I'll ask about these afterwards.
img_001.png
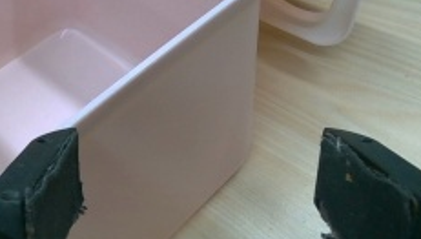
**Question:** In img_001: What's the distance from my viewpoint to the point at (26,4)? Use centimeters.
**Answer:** 29.5

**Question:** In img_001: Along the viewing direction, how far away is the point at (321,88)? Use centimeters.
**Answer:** 27.2

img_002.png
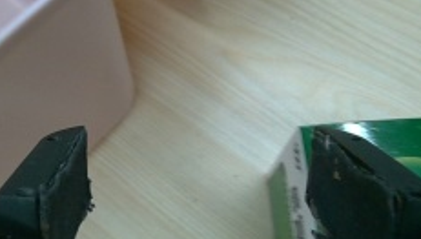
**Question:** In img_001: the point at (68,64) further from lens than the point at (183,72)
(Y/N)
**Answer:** Y

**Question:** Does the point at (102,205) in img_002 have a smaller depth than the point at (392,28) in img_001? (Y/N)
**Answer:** Y

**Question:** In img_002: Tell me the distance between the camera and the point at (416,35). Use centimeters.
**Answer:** 27.2

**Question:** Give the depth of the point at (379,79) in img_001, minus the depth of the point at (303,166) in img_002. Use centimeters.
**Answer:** 12.2

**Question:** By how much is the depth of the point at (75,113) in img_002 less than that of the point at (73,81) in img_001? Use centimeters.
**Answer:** 11.0

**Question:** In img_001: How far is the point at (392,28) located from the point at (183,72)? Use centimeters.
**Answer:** 23.6

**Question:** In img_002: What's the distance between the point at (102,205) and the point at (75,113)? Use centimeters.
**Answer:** 6.4

